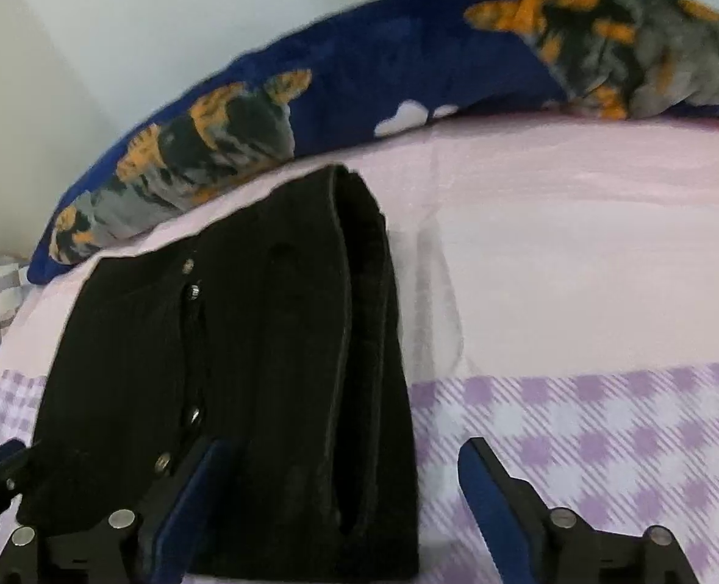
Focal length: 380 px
Pixel (124, 425) is at a depth of 16.4 cm.
Pixel (451, 417) lies at roughly 14.9 cm from the camera.
Comparing pixel (185, 361) with pixel (294, 55), the nearer to the camera is pixel (185, 361).
The distance between the camera and pixel (538, 50) comes out to 22.4 cm.
